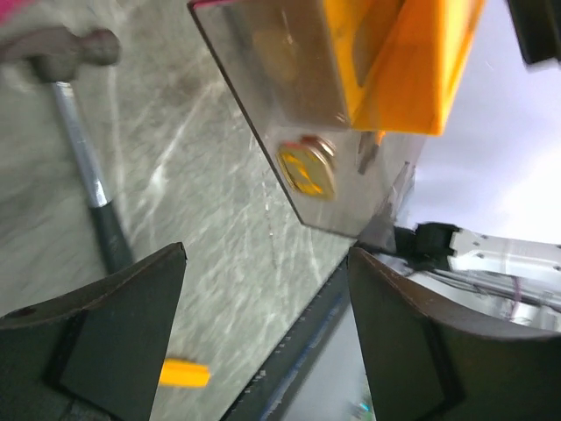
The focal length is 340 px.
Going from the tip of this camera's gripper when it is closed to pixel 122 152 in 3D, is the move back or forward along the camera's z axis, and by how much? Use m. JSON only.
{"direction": "forward", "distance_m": 0.053}

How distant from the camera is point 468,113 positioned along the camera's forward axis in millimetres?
766

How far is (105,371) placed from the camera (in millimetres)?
83

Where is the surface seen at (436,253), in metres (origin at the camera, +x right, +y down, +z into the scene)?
(0.276, 0.073, 0.601)

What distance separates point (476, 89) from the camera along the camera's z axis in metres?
0.737

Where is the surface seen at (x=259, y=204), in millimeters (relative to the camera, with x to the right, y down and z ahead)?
(-20, -8, 333)

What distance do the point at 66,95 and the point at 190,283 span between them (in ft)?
0.528

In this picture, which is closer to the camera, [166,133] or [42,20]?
[42,20]

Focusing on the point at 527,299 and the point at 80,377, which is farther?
the point at 527,299

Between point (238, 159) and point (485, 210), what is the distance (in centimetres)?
78.0

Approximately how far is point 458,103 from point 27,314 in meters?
0.875

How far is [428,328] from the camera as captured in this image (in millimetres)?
71

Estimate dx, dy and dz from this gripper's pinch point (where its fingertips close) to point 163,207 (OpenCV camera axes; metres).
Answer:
(-0.074, -0.021, 0.086)

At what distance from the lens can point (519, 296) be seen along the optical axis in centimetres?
78.6

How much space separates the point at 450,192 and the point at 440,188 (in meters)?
0.027

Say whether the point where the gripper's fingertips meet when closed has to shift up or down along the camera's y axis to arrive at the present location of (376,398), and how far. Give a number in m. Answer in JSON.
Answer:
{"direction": "down", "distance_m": 0.041}

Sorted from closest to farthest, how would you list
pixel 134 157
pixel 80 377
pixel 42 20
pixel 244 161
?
pixel 80 377, pixel 42 20, pixel 134 157, pixel 244 161

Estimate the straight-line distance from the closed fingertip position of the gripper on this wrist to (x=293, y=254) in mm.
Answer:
267

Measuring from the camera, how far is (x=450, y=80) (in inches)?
9.84

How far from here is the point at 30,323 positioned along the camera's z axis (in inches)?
2.51

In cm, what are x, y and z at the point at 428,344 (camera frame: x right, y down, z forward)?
(3.1, 2.7, 7.0)

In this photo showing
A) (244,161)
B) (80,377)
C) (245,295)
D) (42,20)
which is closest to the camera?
(80,377)

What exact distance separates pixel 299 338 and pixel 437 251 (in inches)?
11.87

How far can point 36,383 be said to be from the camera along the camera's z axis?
0.062 metres

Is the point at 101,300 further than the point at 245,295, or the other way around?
the point at 245,295

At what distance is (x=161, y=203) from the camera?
0.234 m

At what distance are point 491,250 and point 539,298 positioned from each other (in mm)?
344
